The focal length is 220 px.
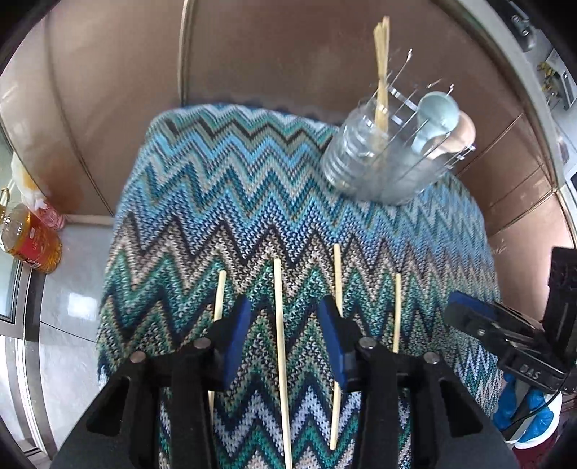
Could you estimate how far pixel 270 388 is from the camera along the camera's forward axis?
14.2cm

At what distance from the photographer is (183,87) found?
226mm

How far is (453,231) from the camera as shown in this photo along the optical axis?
0.912 ft

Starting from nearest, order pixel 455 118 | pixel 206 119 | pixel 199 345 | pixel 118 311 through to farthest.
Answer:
1. pixel 199 345
2. pixel 118 311
3. pixel 455 118
4. pixel 206 119

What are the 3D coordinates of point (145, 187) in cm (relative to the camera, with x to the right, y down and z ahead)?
(-12.6, -4.9, 16.6)

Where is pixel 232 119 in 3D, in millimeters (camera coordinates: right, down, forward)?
(-67, -156, 245)

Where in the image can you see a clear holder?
(382, 170)

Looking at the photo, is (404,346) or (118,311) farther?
(404,346)

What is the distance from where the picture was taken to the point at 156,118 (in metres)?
0.220

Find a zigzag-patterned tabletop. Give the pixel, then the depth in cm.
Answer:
(252, 202), 20.2 cm

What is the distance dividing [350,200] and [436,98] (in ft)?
0.521

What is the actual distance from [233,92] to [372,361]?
32.4 centimetres

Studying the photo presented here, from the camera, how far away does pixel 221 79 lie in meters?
0.226

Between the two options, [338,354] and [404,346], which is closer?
[338,354]

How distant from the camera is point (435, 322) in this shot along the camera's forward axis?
20.8cm

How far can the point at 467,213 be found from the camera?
1.039 feet

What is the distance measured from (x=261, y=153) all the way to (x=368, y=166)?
11.6 centimetres

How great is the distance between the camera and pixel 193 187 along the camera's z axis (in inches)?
7.38
